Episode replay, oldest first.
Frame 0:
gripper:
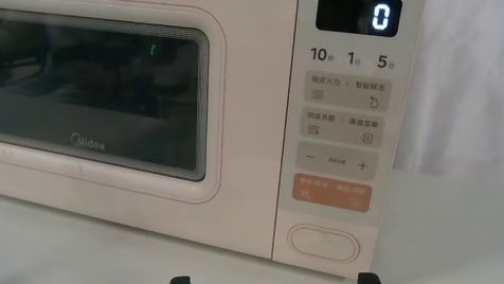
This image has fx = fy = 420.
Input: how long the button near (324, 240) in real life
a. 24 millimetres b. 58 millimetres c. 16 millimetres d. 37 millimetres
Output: b
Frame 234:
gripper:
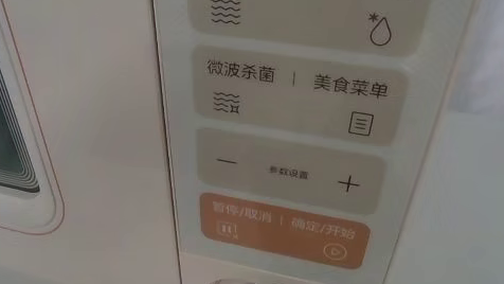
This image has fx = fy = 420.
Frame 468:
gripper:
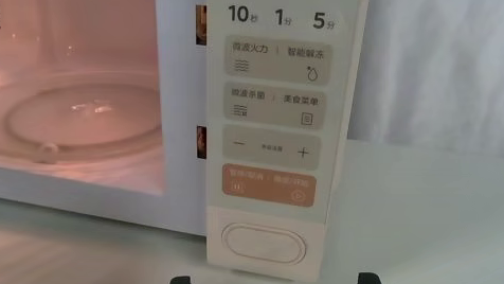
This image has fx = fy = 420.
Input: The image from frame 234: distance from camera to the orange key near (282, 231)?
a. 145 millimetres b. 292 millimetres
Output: a
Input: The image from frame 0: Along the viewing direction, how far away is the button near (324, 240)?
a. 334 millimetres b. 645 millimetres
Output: a
